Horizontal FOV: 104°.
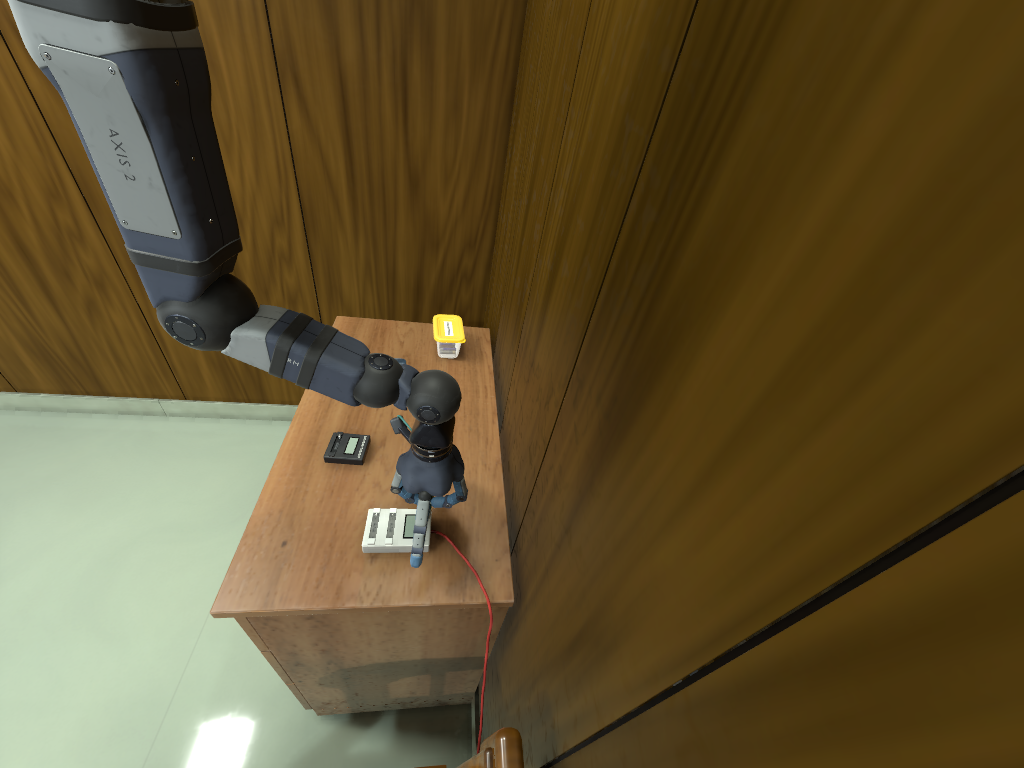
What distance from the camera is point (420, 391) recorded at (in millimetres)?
490

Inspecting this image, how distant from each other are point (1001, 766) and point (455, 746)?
1.356 metres

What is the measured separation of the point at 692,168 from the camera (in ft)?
0.868

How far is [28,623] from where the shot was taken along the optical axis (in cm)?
114.5

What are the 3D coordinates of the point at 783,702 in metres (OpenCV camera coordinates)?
(0.118, 0.139, 0.175)

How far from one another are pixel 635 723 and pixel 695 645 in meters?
0.115

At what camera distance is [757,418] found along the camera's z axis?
0.198 m

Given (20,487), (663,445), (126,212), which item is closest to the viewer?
(663,445)

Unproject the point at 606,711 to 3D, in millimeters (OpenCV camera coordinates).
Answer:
(80, 278, 341)

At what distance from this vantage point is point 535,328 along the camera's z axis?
690 millimetres

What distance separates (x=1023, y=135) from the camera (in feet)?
0.365

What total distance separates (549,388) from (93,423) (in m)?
2.090

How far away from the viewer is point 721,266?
0.231m

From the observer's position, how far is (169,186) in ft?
1.094

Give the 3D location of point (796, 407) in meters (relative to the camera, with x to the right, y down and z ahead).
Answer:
(0.125, 0.010, 0.177)

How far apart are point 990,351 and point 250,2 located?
4.678 feet

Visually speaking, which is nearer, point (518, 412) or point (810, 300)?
point (810, 300)

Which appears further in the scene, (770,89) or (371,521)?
(371,521)

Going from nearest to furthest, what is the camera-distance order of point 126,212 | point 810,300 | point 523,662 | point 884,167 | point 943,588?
1. point 943,588
2. point 884,167
3. point 810,300
4. point 126,212
5. point 523,662

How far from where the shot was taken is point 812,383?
0.170m

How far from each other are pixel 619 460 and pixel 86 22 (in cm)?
48.5

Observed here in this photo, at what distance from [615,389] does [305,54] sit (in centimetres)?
122.4

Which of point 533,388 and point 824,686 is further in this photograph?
point 533,388
